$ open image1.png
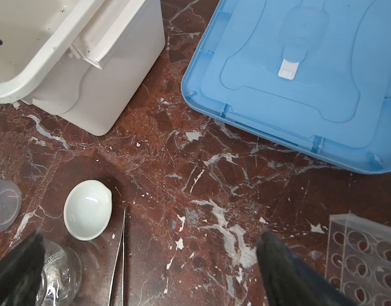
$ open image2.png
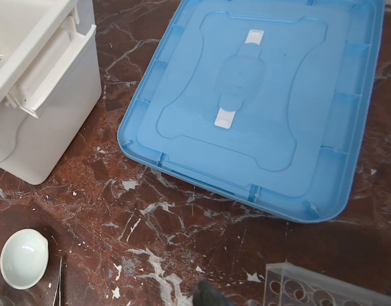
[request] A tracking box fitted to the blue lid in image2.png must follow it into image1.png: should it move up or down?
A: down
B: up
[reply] B: up
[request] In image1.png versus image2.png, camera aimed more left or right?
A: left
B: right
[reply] A: left
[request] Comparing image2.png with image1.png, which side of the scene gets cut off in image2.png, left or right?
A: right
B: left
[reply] B: left
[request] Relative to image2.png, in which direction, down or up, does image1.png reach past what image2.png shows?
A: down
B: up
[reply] A: down
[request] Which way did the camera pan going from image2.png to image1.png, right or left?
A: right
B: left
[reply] B: left
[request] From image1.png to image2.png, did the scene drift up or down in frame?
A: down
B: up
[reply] A: down
